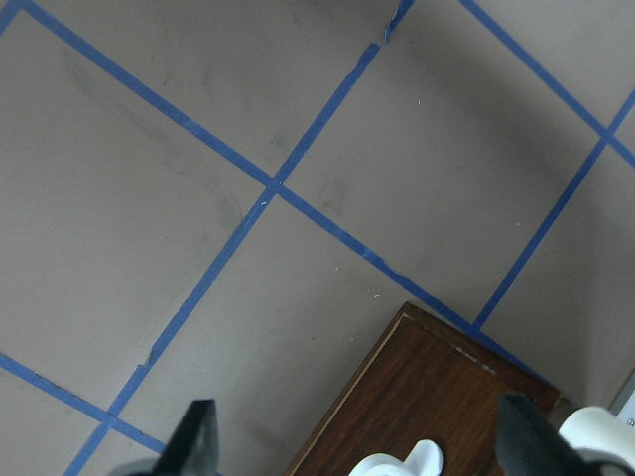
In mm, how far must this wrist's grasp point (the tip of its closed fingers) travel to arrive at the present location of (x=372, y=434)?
206

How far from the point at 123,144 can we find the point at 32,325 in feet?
0.538

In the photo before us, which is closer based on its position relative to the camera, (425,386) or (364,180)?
(425,386)

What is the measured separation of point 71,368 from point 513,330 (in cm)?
40.5

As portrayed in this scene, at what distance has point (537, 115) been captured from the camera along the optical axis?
438 mm

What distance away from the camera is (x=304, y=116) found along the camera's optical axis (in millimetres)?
395

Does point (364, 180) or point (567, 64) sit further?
point (567, 64)

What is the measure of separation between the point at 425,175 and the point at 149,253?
0.252m

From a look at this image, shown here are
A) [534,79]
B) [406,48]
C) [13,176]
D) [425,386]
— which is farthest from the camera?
[534,79]

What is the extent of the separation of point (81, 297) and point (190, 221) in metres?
0.106

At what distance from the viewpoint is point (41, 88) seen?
13.87 inches

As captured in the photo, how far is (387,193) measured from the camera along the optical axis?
0.416 meters

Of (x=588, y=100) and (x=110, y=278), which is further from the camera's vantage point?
(x=588, y=100)

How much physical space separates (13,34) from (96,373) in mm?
275

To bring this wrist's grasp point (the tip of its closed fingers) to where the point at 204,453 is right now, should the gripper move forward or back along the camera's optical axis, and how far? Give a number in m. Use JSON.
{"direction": "back", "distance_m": 0.031}

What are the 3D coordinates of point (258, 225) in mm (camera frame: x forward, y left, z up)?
(396, 56, 8)

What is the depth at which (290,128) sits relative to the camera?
39.3cm

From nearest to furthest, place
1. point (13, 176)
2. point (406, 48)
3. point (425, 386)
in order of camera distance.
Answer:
point (425, 386) → point (13, 176) → point (406, 48)

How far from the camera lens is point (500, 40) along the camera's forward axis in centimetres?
42.4

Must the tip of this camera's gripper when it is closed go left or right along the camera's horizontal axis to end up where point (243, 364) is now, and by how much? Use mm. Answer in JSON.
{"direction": "left", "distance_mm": 81}

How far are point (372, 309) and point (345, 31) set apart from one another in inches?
9.77

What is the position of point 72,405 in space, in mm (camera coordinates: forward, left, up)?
(381, 209, -142)

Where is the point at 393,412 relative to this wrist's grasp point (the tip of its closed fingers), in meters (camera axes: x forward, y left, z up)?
(0.179, -0.041, -0.071)

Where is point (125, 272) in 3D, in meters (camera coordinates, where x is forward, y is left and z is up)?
(0.378, 0.163, -0.031)

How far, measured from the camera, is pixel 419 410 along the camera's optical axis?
0.314 metres

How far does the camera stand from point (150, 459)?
398 millimetres

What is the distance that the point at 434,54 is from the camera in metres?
0.412
